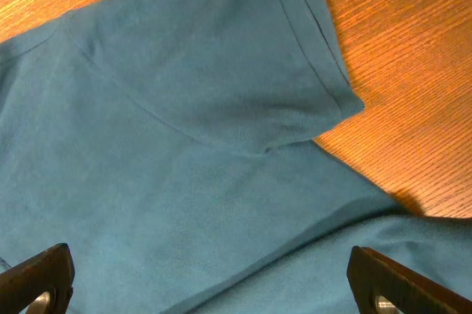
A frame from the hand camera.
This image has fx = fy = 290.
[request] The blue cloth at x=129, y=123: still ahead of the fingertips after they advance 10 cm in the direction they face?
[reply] Yep.
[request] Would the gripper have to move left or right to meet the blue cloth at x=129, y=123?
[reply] Left.
